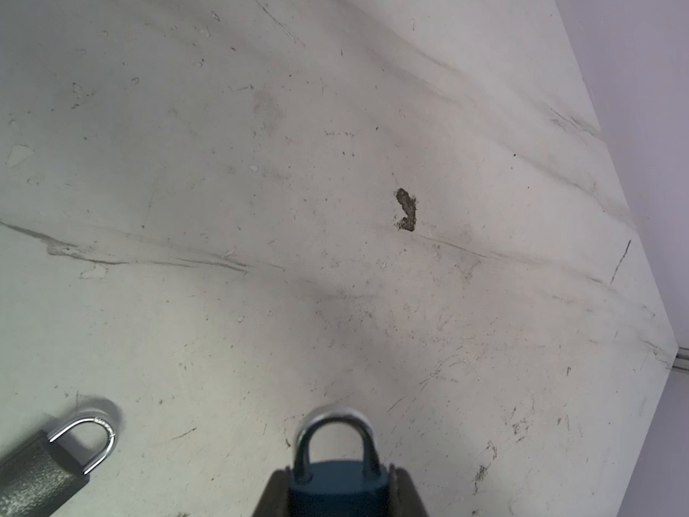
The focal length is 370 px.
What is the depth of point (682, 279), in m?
0.54
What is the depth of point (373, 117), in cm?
25.9
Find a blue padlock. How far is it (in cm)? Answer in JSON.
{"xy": [337, 490], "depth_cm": 8.3}
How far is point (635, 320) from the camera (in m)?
0.52
